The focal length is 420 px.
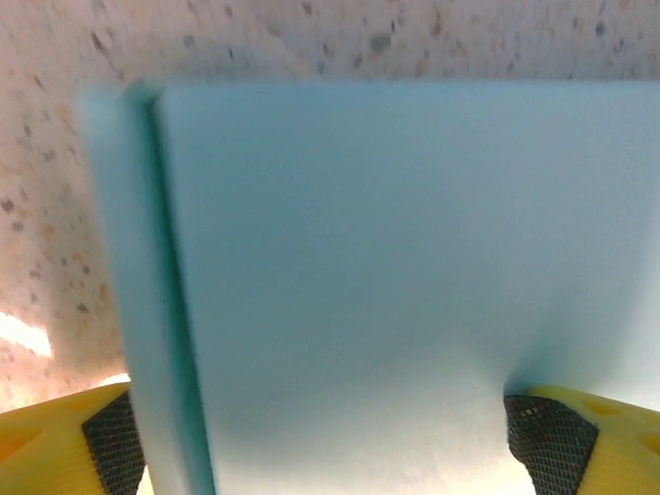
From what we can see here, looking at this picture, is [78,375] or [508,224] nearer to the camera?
[508,224]

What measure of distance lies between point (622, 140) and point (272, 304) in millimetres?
71

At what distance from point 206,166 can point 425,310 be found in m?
0.05

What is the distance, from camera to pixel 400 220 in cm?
7.6

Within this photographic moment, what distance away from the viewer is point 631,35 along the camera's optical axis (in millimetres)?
114

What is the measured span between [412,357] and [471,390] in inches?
0.63

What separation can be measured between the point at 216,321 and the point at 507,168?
5.9cm

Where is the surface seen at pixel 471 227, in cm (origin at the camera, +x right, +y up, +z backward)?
(2.6, 0.4, -7.8)

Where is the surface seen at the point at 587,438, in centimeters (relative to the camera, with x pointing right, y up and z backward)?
(4.4, -3.3, -7.2)

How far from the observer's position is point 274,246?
75 millimetres

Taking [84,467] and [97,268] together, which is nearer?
[84,467]

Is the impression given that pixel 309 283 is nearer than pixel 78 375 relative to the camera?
Yes

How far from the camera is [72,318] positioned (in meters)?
0.10

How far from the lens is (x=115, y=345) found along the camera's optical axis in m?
0.10

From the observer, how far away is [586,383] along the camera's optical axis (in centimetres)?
9.4

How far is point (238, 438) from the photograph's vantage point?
8.1 centimetres

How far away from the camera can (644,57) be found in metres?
0.12

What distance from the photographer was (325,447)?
0.09 meters

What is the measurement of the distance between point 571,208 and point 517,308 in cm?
2.2

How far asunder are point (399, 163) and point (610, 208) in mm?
44

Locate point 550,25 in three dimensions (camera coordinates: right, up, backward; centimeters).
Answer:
(5.6, 5.6, -10.7)
